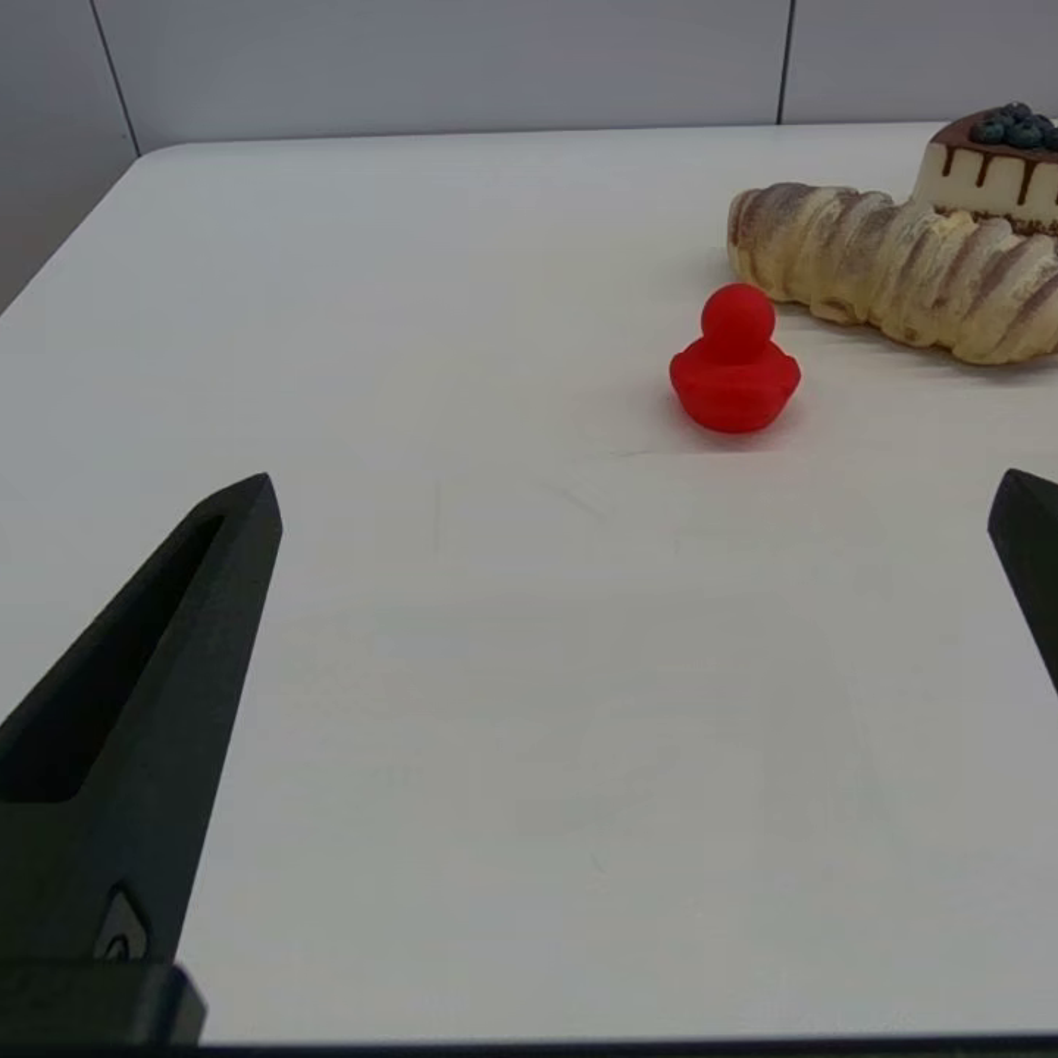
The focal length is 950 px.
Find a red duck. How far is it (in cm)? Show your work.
Position in the image: (733, 369)
Endpoints: (702, 428), (774, 306)
Apparent span = √((774 − 702)² + (428 − 306)²) = 142 px
True span ≈ 4.9 cm
Distance = focal length × true span ÷ apparent span = 950 × 4.9 ÷ 142 = 32.8 cm
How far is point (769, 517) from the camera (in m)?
0.304
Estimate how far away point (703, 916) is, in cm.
20.3
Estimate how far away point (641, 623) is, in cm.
27.0
